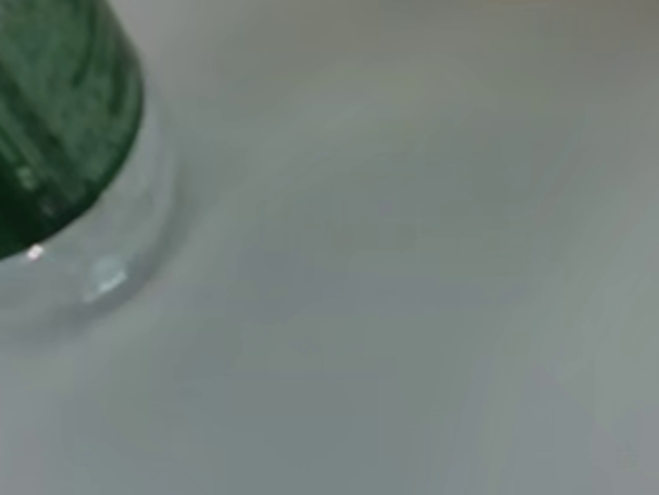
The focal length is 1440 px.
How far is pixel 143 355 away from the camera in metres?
0.27

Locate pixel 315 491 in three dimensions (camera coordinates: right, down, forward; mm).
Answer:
(-2, 42, 244)

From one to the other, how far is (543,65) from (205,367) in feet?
0.28

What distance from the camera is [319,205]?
0.27 meters

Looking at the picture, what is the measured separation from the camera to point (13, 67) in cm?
21.9

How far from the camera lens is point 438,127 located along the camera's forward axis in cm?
27.6

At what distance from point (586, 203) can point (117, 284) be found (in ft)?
0.29

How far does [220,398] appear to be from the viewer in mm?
257

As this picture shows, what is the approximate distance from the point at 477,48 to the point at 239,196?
55 mm

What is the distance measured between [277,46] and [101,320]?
0.07m

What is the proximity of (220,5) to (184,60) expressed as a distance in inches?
0.58

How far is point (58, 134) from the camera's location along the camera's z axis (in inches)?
9.17

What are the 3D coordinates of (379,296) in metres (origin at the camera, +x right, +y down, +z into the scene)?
(0.009, 0.009, 0.260)

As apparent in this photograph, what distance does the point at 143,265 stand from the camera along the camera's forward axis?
0.27 m

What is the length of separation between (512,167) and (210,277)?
0.197 ft

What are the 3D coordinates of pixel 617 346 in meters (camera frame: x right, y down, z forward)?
(0.049, 0.017, 0.245)

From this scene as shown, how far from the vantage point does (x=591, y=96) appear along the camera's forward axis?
271mm

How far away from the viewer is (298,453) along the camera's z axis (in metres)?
0.25

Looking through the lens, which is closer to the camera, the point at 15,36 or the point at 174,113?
the point at 15,36

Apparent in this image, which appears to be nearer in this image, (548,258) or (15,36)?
(15,36)
